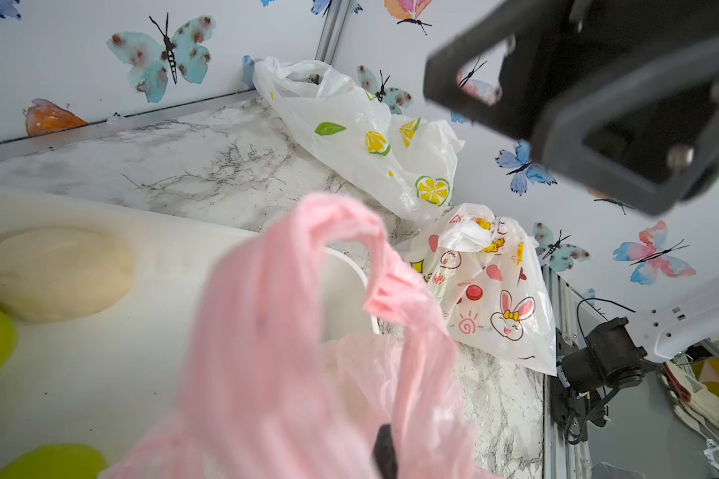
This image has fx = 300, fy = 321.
1. Q: how far are the fingertips from the white tray at 86,380 (cm)? Digits only.
28.8
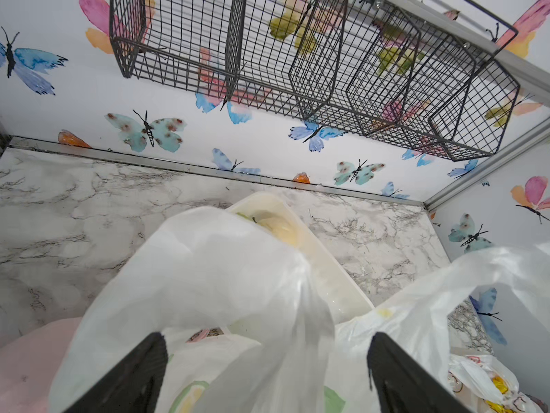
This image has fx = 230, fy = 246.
2. Q: how far are the fingertips from the white tray at 349,303 (cm)? Digits only.
44.4
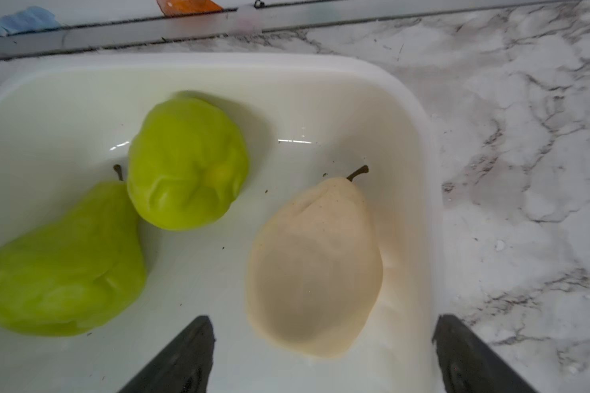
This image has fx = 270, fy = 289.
3. Q: how far are the fingertips from the green pear at 65,276 (cm)? Digits only.
13.8
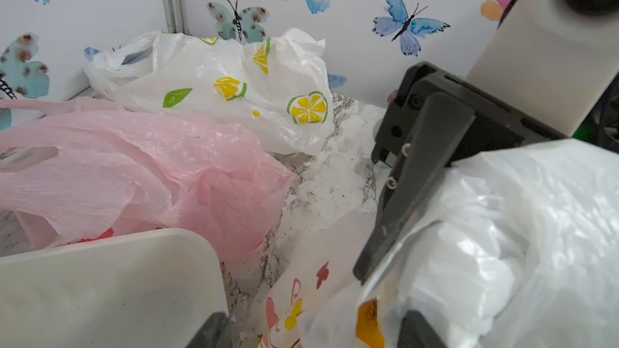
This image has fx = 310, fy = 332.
4. Q: how far are the fingertips from the pink plastic bag at 122,171 (cm)? Digits only.
25.1
